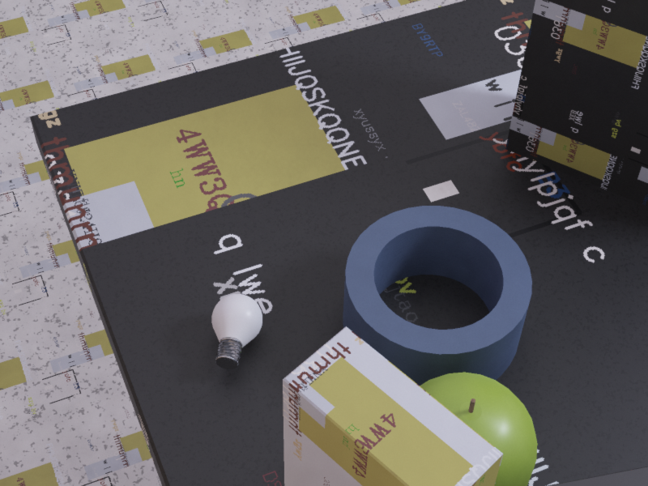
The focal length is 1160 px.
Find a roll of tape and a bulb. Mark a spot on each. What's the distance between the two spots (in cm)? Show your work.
Roll of tape: pixel (450, 256), depth ~ 72.3 cm
Bulb: pixel (235, 327), depth ~ 68.3 cm
Offset across the image ~ 13.7 cm
Depth offset = 72.3 - 68.3 = 4.0 cm
Distance = sqrt(offset across the image**2 + depth offset**2) = sqrt(13.7**2 + 4.0**2) = 14.3 cm
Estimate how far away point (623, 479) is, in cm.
56.9
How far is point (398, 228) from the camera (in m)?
0.703
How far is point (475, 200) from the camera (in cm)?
78.2
